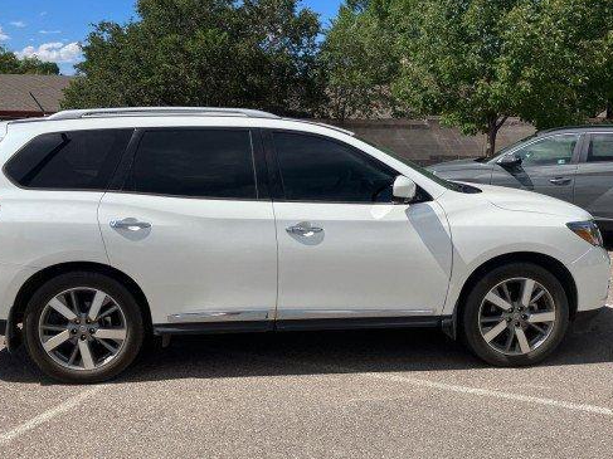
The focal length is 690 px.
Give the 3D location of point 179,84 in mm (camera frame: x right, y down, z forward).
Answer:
(-4411, -5020, 23690)

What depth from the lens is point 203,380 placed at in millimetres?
4600

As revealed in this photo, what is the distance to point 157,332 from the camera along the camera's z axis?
4.44m

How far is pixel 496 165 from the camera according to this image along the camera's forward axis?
9815mm

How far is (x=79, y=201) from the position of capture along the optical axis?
4343mm

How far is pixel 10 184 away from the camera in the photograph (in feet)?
14.3

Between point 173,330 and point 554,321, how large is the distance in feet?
8.57

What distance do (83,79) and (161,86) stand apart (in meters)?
11.7

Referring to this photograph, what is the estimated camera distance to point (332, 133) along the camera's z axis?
4.70m

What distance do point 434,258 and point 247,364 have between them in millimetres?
1533

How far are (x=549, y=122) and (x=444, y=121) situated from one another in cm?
282

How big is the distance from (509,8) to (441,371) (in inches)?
533

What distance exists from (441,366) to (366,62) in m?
21.5

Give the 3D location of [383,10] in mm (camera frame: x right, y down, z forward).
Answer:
(6624, -18939, 59676)

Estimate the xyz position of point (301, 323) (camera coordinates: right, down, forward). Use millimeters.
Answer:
(-35, 632, 4596)

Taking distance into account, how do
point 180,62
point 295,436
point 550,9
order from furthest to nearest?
point 180,62
point 550,9
point 295,436

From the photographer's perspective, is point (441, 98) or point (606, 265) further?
point (441, 98)

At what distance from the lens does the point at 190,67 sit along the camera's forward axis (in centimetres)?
2310

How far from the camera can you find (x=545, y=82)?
15.0 metres

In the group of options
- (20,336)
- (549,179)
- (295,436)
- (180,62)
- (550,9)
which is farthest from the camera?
(180,62)

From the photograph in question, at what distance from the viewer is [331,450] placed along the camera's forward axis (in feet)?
11.9

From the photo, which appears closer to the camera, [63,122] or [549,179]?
[63,122]
